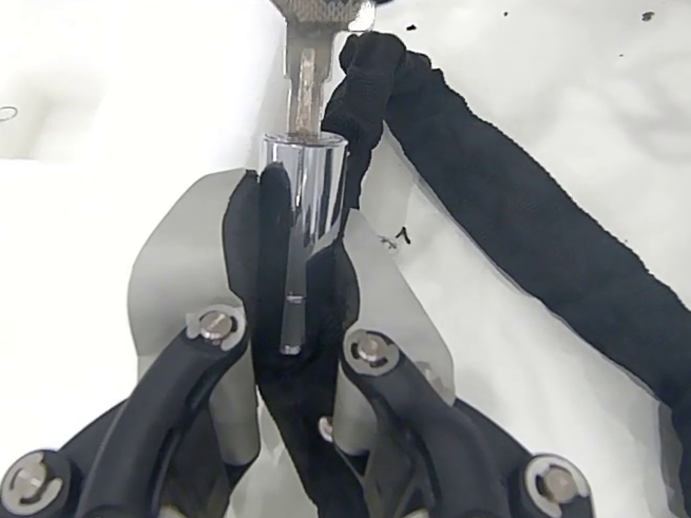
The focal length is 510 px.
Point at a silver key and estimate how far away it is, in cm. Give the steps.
Position in the image: (320, 2)
Opposite edges: (272, 1), (347, 26)
Apparent span = √((347 − 272)² + (26 − 1)²) = 79 px
True span ≈ 1.5 cm
Depth = focal length × true span / apparent span = 510 × 1.5 / 79 = 9.7 cm
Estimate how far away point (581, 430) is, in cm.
15.5
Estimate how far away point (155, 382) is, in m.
0.077
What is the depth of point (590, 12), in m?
0.235
